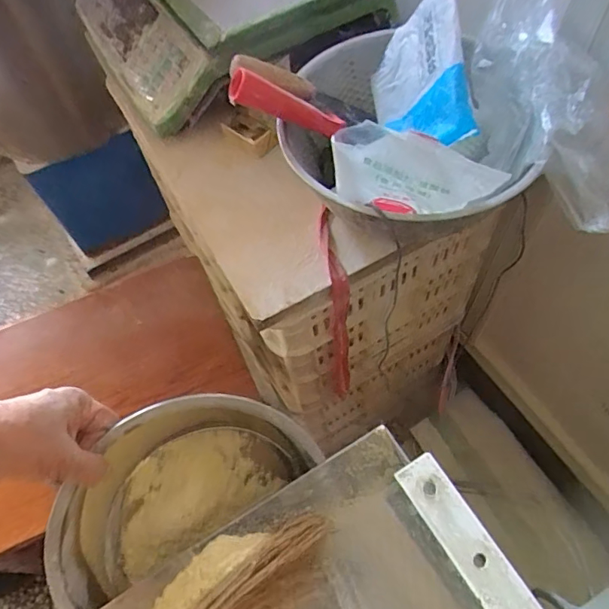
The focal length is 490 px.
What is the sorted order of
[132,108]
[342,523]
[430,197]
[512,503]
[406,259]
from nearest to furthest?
1. [430,197]
2. [342,523]
3. [406,259]
4. [132,108]
5. [512,503]

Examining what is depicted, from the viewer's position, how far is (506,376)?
82.8 cm

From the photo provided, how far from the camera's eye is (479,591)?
0.34 m

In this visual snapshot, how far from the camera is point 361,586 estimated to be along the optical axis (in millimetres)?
402

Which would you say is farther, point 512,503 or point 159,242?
point 159,242

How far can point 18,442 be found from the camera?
32.2cm

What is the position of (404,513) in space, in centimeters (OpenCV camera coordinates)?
(8.9, 18.4, 42.6)

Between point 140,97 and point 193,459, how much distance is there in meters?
0.41

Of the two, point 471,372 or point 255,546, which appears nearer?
point 255,546

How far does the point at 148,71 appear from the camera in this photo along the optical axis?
58.6 cm

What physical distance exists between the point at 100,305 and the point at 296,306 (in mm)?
295

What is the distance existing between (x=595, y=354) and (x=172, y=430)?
61.5 cm

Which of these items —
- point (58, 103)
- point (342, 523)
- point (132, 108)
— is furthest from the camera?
point (58, 103)

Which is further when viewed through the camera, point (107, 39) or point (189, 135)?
point (107, 39)

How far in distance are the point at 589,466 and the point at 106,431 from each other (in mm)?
789

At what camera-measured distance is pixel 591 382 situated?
29.06 inches

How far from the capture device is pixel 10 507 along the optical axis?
0.51m

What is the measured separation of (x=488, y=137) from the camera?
46.5 cm

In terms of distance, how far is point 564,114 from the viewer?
1.291ft

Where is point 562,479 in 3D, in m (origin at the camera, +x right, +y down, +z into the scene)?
(0.479, 0.325, 0.881)

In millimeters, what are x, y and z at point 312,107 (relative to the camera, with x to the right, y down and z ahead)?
(7, -178, 455)

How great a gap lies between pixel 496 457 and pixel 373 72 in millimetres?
756

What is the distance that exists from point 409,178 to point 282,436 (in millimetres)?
247
